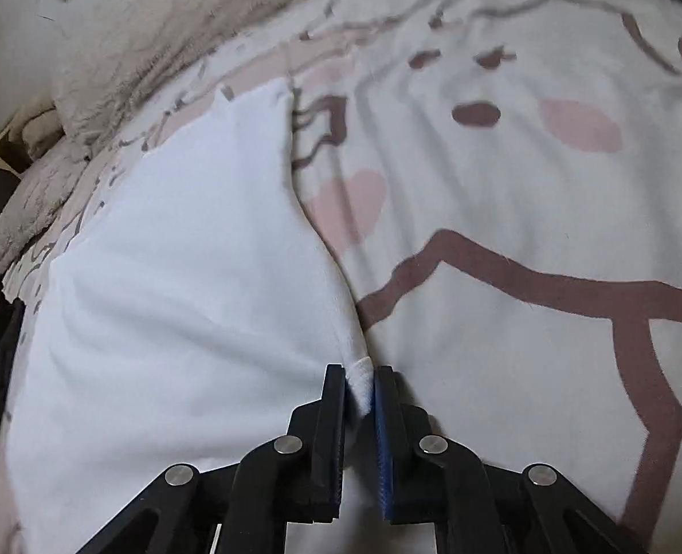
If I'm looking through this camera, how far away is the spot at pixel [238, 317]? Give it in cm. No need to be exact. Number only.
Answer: 14
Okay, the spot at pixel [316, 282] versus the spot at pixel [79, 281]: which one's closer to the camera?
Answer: spot at pixel [316, 282]
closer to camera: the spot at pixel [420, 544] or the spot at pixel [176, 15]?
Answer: spot at pixel [420, 544]
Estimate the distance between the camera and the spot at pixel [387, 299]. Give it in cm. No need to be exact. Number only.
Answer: 12
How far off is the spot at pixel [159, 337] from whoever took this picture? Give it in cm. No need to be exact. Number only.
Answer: 16
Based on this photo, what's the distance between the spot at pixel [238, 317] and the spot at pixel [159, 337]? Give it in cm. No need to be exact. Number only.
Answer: 5
